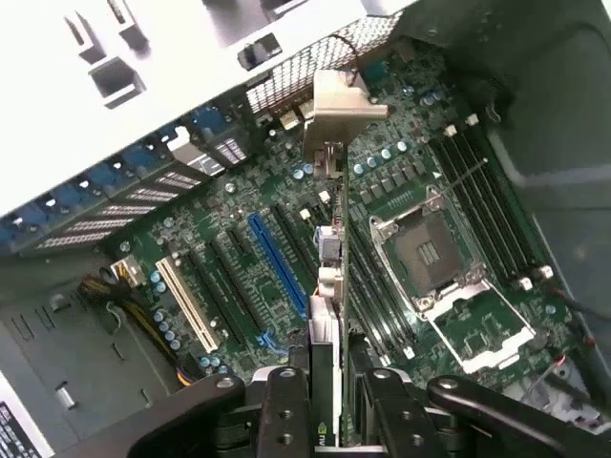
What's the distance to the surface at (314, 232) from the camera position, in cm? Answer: Depth: 31.6 cm.
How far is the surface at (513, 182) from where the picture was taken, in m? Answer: 0.320 m or so.
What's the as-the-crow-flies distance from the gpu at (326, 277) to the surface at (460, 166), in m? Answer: That's roughly 0.220 m.
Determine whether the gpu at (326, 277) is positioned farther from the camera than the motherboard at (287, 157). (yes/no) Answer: no
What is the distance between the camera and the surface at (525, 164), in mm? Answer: 298 mm from the camera.
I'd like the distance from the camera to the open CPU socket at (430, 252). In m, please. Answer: Roughly 0.321 m.
